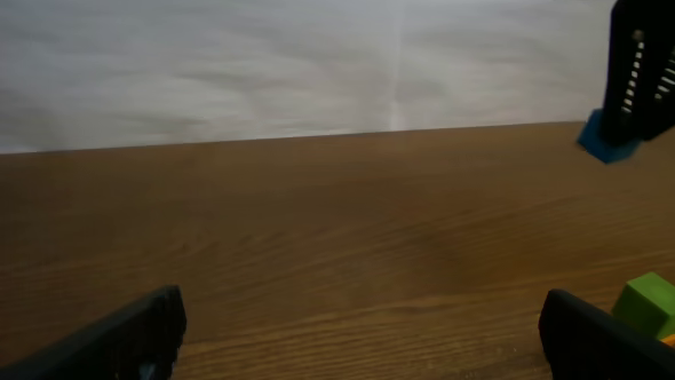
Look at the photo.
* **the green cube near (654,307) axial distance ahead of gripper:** 0.12 meters.
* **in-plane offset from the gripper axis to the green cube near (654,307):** Right: 0.19 meters and down: 0.11 meters.
